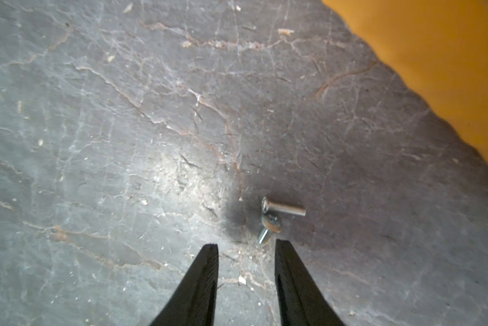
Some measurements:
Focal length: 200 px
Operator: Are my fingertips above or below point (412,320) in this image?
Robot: above
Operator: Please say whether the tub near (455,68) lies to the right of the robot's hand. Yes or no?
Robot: yes
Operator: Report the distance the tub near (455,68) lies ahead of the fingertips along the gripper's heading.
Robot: 2.7 centimeters
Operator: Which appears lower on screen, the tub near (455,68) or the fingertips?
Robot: the fingertips
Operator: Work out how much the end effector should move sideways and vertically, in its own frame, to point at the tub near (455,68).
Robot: 8.9 centimeters right and 7.8 centimeters up
